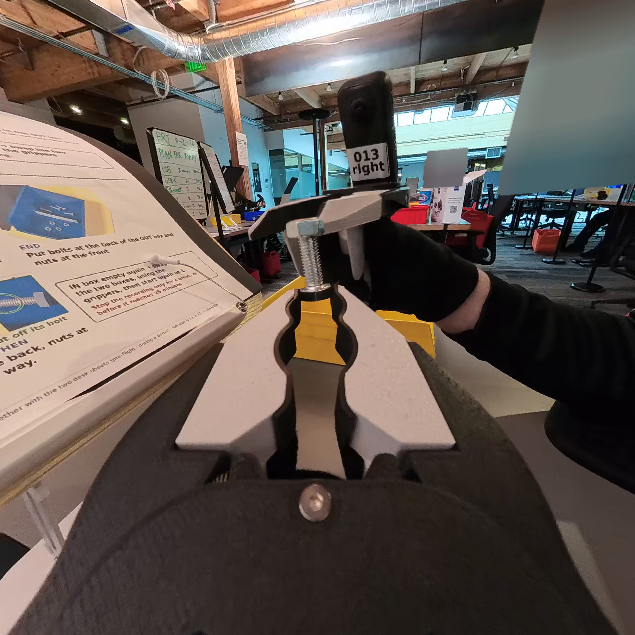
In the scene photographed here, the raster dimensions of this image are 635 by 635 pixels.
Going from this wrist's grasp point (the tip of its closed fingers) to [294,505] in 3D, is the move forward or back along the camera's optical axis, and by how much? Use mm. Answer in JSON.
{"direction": "back", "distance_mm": 103}

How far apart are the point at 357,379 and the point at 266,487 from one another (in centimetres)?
3.9

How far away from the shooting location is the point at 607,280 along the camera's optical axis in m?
2.83

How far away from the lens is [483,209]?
15.681 feet

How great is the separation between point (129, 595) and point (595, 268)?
148.63 inches

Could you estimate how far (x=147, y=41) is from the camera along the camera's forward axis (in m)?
2.98

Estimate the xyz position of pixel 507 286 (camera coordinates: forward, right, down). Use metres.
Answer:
(0.290, 0.208, -0.034)

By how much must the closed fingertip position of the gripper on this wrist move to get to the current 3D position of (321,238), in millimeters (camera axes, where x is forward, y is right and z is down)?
(87, 4, -55)

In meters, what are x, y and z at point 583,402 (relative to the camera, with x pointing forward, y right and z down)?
(0.293, 0.293, 0.094)

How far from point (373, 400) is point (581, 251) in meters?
5.52

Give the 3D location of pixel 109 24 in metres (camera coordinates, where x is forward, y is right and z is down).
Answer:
(2.657, -2.073, -2.921)

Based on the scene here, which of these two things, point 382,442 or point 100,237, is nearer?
point 382,442

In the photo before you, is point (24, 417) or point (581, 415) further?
point (581, 415)

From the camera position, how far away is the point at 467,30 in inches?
119.09

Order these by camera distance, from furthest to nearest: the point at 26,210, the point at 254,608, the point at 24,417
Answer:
the point at 26,210 > the point at 24,417 > the point at 254,608

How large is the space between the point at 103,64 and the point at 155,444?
642.5 cm

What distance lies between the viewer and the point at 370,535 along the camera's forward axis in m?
0.04

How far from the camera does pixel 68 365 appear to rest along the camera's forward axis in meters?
0.16

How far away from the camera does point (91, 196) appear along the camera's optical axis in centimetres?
24.6

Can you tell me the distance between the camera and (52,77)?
423.7 centimetres

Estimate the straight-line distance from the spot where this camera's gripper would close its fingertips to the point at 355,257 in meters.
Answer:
0.05

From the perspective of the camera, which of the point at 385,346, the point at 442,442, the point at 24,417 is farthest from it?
the point at 24,417

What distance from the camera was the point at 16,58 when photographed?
4.16m

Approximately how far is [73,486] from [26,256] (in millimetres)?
259

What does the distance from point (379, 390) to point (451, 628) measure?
0.148 ft

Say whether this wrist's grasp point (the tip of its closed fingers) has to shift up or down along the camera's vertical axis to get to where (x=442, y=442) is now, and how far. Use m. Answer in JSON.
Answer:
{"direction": "down", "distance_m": 0.045}

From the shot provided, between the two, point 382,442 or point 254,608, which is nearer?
point 254,608
